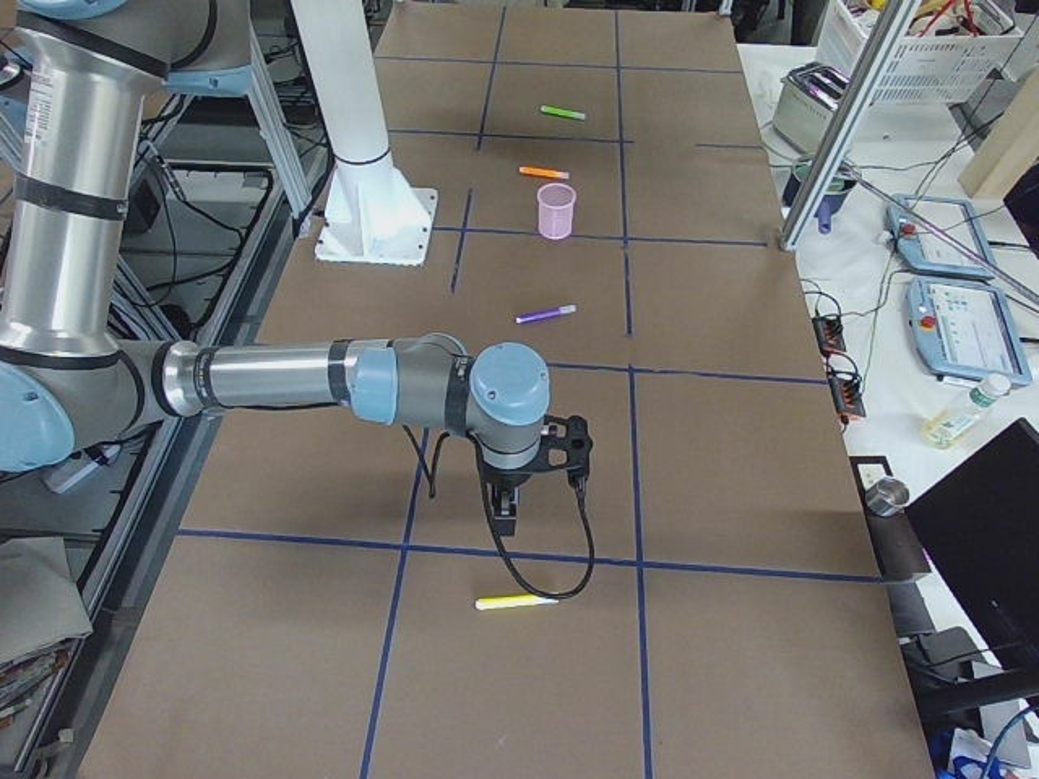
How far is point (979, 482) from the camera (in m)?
0.844
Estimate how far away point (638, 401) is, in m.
1.195
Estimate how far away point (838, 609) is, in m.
0.964
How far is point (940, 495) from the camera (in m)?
0.929
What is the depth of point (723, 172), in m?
1.627
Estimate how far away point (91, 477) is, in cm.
188.0
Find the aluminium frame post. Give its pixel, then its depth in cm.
(857, 107), 113.0 cm
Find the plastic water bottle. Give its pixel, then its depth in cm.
(960, 413), 118.0 cm
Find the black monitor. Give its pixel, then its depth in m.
(978, 526), 0.858 m
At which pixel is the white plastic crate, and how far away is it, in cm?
(948, 51), 184.2 cm
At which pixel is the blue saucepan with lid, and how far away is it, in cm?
(843, 179), 162.1 cm
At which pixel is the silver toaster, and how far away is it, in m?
(809, 94), 1.772 m
